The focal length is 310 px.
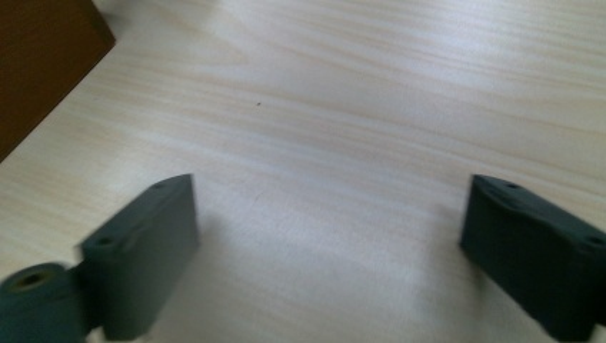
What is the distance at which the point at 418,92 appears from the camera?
130 mm

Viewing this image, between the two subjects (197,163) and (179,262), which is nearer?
(179,262)

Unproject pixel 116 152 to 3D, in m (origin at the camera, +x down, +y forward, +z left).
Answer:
(-0.008, 0.117, 0.070)

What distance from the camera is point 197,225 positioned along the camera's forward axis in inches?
4.00

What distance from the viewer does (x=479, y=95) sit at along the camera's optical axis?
0.424 feet

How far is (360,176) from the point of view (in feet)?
0.37

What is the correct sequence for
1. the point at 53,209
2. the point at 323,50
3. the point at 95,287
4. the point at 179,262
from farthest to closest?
the point at 323,50
the point at 53,209
the point at 179,262
the point at 95,287

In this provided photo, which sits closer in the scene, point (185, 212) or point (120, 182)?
point (185, 212)

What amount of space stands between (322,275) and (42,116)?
0.13 metres

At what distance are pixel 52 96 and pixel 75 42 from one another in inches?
0.96

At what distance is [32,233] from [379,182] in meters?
0.12

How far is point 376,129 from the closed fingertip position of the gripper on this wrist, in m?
0.03

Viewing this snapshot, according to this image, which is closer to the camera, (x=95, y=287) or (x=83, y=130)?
(x=95, y=287)

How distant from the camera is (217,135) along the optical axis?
0.12 metres

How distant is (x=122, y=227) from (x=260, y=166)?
57 millimetres

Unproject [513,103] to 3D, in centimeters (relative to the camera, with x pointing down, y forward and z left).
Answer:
(-2.8, 12.7, -8.8)

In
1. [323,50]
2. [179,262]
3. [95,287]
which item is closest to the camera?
[95,287]

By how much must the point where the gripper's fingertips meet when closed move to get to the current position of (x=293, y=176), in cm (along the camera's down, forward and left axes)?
(-0.7, 0.0, 1.2)

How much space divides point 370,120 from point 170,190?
7.9 cm

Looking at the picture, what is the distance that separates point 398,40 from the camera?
5.66 inches

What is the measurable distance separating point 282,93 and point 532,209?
95 mm

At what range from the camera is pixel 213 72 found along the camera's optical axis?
136 mm

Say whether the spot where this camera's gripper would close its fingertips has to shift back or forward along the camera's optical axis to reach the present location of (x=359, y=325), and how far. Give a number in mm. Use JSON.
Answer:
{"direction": "back", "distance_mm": 23}

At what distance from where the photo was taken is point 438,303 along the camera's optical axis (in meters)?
0.09

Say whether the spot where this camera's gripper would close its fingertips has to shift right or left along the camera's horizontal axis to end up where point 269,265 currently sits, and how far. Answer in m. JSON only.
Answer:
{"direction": "left", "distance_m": 0.019}

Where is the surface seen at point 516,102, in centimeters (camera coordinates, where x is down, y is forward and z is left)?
(-2.9, 12.7, -8.9)

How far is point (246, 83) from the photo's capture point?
0.13 m
